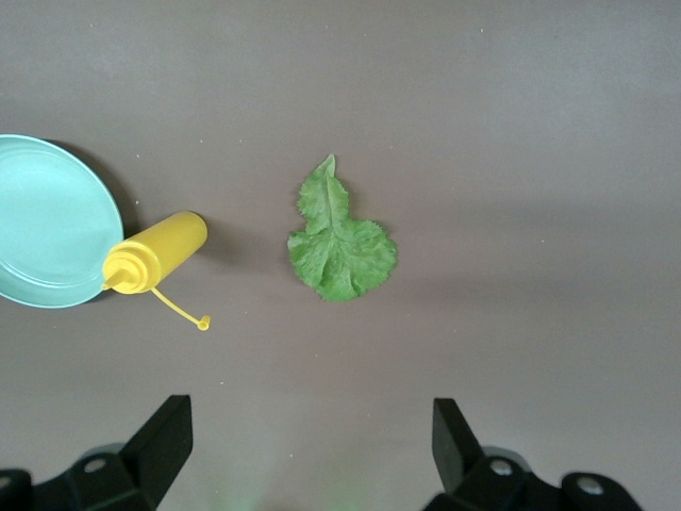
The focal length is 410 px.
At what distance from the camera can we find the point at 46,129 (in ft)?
1.464

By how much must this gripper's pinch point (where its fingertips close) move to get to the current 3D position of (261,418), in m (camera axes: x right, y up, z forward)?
(-0.104, -0.165, 0.407)

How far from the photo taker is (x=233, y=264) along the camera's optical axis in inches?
19.60

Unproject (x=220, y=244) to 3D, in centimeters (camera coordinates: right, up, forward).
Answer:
(-14.6, 1.6, 49.0)

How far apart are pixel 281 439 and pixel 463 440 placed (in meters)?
0.522

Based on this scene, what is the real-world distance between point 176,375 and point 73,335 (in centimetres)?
13.9

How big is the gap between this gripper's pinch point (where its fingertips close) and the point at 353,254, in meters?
0.328

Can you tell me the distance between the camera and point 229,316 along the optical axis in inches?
20.50

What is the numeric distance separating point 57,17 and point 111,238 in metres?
0.230

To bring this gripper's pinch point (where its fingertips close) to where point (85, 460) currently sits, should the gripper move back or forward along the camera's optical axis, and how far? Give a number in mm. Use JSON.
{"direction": "back", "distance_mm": 58}

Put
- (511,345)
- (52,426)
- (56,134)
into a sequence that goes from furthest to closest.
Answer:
(52,426) > (511,345) > (56,134)

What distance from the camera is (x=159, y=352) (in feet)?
1.761

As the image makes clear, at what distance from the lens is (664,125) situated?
448mm

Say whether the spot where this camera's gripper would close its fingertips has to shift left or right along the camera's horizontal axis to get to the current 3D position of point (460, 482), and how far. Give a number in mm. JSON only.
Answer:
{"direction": "right", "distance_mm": 41}

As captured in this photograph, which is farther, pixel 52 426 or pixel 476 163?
pixel 52 426

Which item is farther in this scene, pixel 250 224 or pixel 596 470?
pixel 596 470

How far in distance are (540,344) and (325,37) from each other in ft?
1.481

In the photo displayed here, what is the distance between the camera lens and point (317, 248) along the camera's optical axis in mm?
481

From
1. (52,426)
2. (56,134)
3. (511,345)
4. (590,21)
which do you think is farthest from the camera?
(52,426)

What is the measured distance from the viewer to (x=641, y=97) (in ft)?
1.441

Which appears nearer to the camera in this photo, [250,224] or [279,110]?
[279,110]

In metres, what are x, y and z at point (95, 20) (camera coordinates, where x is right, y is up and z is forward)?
(-0.251, 0.240, 0.413)

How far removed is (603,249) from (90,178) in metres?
0.599

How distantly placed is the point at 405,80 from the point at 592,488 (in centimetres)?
41.6

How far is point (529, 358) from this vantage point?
542 mm

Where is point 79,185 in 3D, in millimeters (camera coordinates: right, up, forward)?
(-297, 81, 460)

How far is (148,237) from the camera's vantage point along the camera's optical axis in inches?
14.40
